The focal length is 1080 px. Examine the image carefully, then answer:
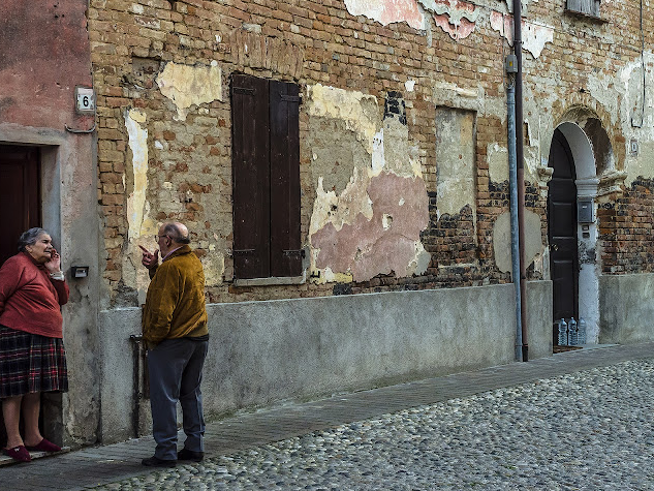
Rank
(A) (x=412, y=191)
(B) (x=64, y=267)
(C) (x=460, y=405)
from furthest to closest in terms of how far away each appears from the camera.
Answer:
(A) (x=412, y=191), (C) (x=460, y=405), (B) (x=64, y=267)

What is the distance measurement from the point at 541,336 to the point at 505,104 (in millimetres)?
2853

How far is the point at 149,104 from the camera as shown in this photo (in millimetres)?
8410

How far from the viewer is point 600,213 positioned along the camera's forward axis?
14.9m

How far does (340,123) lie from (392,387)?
8.74 feet

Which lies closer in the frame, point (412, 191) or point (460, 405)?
point (460, 405)

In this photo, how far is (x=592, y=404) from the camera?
9.44 metres

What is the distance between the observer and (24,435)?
748 centimetres

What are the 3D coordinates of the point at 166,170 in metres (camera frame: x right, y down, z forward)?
(-1.28, -0.60, 8.56)

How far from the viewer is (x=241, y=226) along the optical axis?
367 inches

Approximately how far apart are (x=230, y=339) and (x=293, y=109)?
2273 millimetres

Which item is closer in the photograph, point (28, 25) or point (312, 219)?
point (28, 25)

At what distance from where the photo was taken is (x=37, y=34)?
7487 mm

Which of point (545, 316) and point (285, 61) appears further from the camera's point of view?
point (545, 316)

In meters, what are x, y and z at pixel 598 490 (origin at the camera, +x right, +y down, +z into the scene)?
(1.57, 1.41, 6.21)

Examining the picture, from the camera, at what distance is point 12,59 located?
7299mm

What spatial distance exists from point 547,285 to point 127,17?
693 cm

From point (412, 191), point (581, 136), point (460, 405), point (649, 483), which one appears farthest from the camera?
point (581, 136)

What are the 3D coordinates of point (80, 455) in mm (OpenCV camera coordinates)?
(-1718, 1459, 7473)

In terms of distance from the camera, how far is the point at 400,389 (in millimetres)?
10548

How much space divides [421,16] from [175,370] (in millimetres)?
5913

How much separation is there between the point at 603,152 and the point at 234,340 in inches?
302

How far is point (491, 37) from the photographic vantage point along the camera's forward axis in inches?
497
